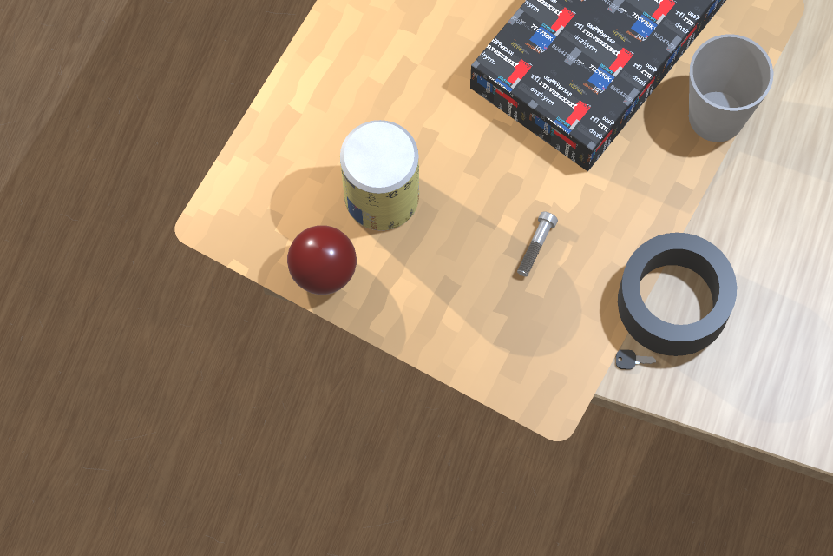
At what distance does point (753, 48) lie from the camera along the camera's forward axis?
192.0 centimetres

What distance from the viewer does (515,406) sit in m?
1.91

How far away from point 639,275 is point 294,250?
32.9 cm

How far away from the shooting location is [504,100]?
1.98 metres

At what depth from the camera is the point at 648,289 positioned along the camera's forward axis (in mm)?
1948

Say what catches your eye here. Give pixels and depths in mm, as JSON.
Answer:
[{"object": "can", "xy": [380, 175], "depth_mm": 1870}, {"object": "ball", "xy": [322, 260], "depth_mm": 1892}]

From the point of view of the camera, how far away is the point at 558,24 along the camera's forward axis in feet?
6.49

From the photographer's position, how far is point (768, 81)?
1.91m

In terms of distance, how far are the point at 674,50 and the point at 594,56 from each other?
80 mm

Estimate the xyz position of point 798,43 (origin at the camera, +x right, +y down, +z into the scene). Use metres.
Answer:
(0.388, -0.237, 2.031)

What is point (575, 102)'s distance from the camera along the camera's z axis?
195.1cm

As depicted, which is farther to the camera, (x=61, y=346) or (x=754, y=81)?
(x=61, y=346)

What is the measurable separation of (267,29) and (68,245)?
0.41 metres

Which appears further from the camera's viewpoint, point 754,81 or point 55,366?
point 55,366

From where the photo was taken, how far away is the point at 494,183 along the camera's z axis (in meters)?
1.99

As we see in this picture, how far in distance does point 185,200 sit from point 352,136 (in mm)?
878

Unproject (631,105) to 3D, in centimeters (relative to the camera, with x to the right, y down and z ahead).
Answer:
(21.0, -16.9, 196.2)
